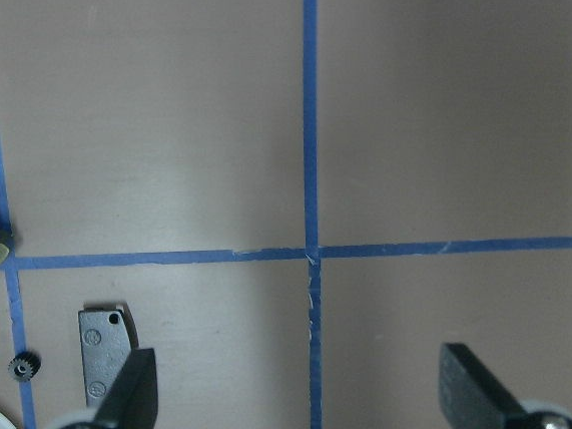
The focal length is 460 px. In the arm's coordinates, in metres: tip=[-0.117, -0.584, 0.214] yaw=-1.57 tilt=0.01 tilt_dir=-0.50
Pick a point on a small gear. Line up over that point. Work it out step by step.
Small gear: pixel (25, 366)
Going straight down, the gripper lands at: (274, 237)
Offset right in the image ≈ -0.202 m
Offset up in the image ≈ -0.100 m
Image right, in the arm's axes = (cos(yaw), sin(yaw)) = (cos(-1.57), sin(-1.57)) = (0.001, -1.000)
Image up, in the arm's axes = (-sin(yaw), cos(yaw)) = (1.000, 0.001)
Move = offset right * image right + offset up * image up = -0.202 * (0.001, -1.000) + (-0.100) * (1.000, 0.001) = (-0.100, 0.202) m
Target = tip + move = (-0.117, -0.584) + (-0.100, 0.202) = (-0.217, -0.382) m
Length of the move = sqrt((-0.100)^2 + 0.202^2) = 0.225 m
Already lined up (within 0.02 m)? 0.225 >= 0.02, so no
